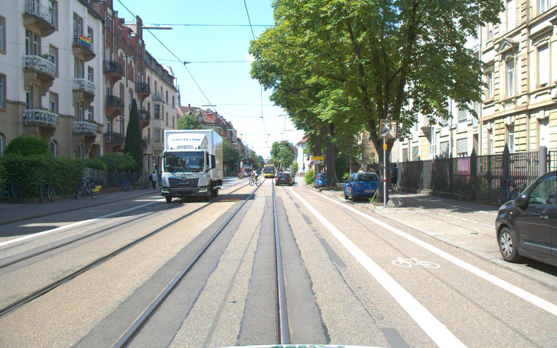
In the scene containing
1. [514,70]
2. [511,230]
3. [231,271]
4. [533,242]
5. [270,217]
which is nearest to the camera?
[231,271]

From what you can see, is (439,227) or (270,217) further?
(270,217)

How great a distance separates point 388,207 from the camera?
18833 mm

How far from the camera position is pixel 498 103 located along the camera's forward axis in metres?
30.6

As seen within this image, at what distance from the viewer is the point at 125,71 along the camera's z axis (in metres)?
54.4

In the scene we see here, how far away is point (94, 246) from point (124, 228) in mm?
2960

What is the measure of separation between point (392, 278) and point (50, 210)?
15.5 metres

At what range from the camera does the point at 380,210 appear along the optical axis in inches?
714

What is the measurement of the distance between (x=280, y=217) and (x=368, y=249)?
5981 millimetres

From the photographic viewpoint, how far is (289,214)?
16.0 meters

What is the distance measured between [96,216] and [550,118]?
23.1 m

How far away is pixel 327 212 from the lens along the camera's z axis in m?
17.2

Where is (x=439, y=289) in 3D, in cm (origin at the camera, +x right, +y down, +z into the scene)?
(204, 147, 614)

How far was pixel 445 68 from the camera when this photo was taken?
685 inches

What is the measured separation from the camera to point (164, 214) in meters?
16.7

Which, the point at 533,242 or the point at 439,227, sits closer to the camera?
the point at 533,242

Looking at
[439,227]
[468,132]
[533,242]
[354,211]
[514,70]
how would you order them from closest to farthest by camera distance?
[533,242] → [439,227] → [354,211] → [514,70] → [468,132]

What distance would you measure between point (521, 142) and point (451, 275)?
78.5ft

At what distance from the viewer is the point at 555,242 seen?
275 inches

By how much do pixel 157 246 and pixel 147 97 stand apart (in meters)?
58.6

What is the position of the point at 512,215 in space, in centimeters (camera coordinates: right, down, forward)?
(399, 73, 812)

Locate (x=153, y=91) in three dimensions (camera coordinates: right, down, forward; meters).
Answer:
(-18.57, -10.89, 67.30)

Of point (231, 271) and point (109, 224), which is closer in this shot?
point (231, 271)
